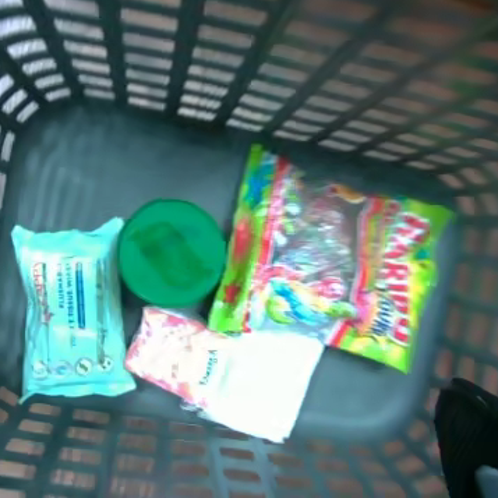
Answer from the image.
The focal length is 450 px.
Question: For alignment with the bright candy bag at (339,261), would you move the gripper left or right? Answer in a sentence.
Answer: Aligning the TCP with the bright candy bag requires a shift to the right.

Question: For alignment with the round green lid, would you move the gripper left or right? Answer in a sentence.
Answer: Aligning the TCP with the round green lid requires a shift to the left.

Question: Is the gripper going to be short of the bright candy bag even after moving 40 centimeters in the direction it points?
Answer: No.

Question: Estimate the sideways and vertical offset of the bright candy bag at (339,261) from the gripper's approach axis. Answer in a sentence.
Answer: In the gripper's own frame, pointing the fingers straight at the bright candy bag at (339,261) calls for a shift of 9.6 centimeters right and 8.3 centimeters down.

